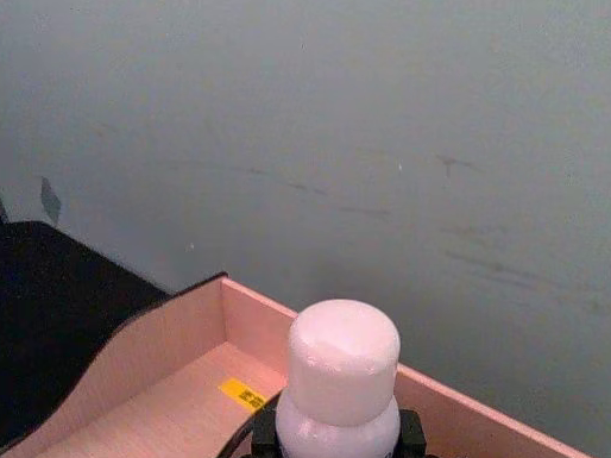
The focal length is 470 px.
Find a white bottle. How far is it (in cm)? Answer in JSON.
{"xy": [337, 420], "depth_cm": 13.6}
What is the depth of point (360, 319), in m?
0.139
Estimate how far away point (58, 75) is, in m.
0.538
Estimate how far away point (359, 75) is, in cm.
29.9
